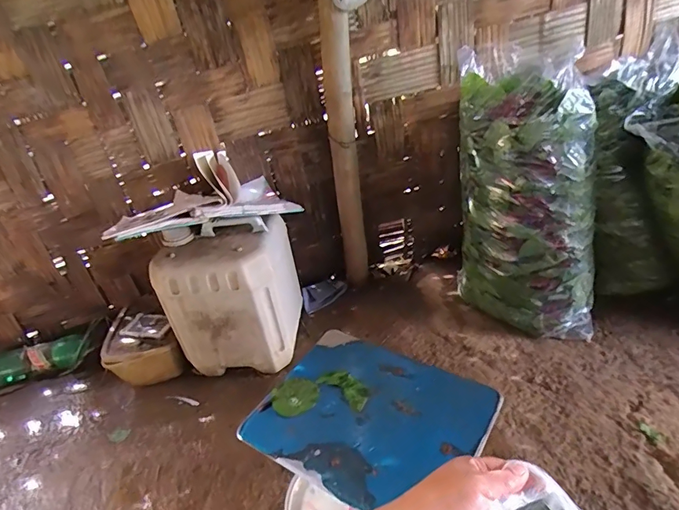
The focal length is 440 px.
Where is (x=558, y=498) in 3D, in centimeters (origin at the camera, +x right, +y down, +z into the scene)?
(19.7, 21.9, 39.4)

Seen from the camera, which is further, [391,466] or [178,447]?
[178,447]

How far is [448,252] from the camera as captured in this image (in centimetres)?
144.5

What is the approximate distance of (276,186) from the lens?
114.5 centimetres

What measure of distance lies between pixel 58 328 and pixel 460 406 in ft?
3.759

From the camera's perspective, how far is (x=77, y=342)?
3.977 ft

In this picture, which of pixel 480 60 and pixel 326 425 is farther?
pixel 480 60

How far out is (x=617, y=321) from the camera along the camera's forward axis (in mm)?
1068

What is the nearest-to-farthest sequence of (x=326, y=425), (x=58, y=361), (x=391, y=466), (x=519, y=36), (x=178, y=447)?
(x=391, y=466) → (x=326, y=425) → (x=178, y=447) → (x=519, y=36) → (x=58, y=361)

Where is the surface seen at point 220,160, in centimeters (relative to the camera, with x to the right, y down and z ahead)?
(-26.7, -21.2, 98.3)

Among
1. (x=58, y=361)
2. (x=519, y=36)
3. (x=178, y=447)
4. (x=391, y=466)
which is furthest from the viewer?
(x=58, y=361)

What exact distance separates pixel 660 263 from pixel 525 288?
0.373 meters

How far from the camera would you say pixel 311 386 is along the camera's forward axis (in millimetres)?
655

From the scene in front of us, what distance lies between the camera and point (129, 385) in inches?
42.37

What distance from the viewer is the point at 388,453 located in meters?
0.552

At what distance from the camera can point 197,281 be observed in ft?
2.971

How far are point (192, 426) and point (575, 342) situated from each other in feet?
2.945

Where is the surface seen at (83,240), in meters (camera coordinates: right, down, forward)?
(-0.644, -0.036, 1.104)

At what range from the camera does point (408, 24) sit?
3.248 feet

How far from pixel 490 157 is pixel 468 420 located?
1.962ft

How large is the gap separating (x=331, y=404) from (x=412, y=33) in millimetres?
831

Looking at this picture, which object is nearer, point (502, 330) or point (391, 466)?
point (391, 466)

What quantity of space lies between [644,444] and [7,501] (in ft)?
4.043
